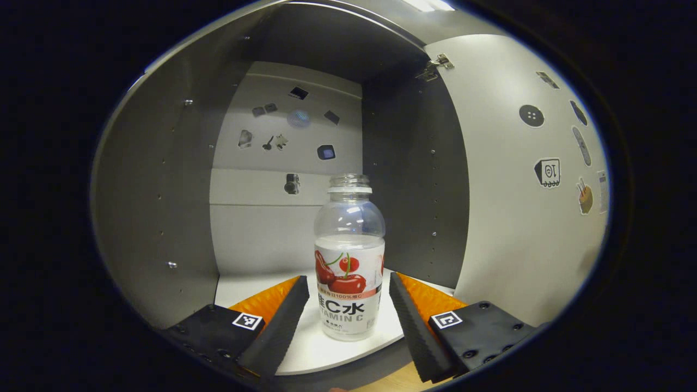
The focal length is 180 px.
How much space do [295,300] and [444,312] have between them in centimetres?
10.5

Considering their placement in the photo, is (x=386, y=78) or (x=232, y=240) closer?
(x=232, y=240)

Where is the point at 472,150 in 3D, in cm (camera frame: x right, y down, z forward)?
(18.5, -7.8, 19.7)

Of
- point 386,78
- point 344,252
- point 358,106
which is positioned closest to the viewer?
point 344,252

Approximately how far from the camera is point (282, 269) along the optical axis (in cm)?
32.1

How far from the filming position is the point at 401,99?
327mm

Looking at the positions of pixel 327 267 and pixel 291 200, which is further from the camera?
pixel 291 200

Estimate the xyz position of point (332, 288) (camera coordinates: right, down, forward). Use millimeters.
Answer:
(-13, 87, 125)

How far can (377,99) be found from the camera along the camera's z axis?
394 mm

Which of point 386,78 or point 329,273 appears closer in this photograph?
point 329,273

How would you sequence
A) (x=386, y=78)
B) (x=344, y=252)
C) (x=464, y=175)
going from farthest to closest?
(x=386, y=78) → (x=464, y=175) → (x=344, y=252)

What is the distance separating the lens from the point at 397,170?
34.2 cm

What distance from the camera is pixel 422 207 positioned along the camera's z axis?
290 mm

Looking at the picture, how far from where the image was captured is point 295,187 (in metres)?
0.338

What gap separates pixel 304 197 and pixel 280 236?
0.105 metres

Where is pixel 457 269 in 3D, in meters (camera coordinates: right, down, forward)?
(0.179, 0.134, 0.219)

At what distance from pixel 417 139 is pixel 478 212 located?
0.192 m

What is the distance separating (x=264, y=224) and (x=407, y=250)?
0.288m

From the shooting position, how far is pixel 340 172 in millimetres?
404

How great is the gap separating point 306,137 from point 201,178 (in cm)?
24.8

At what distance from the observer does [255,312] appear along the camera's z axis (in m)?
0.072

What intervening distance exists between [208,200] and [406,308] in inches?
13.53

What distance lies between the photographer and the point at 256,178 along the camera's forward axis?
0.978ft
